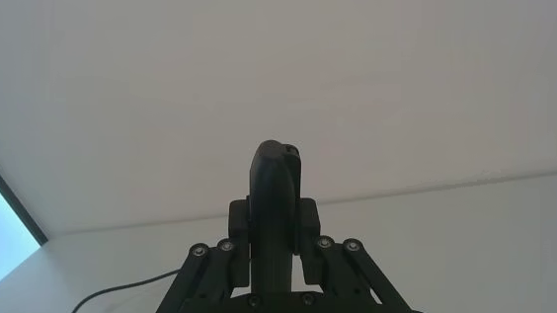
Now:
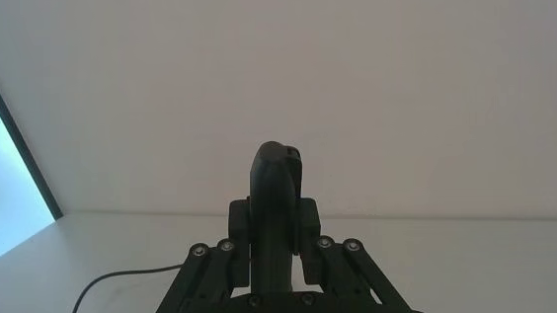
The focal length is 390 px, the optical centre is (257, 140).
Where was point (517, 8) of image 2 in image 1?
out of view
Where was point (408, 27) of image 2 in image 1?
[361, 8]
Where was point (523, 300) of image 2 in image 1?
[501, 259]
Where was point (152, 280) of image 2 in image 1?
[146, 292]
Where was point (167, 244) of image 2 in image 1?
[155, 254]
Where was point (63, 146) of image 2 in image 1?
[38, 170]
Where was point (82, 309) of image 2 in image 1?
out of view
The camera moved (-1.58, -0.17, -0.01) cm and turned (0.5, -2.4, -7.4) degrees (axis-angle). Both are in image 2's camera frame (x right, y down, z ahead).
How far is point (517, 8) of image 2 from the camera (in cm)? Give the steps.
In image 1: out of view, so can't triangulate
Depth by eye: about 39.3 cm
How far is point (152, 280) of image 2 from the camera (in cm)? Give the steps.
In image 1: (146, 292)
Lens distortion: small
Corrected for the turn = (146, 292) rotated by (-0.5, 2.4, 7.4) degrees = (144, 280)
Disparity in x = 144 - 152 = -8 px, too small to triangulate
Depth by eye: about 56.5 cm
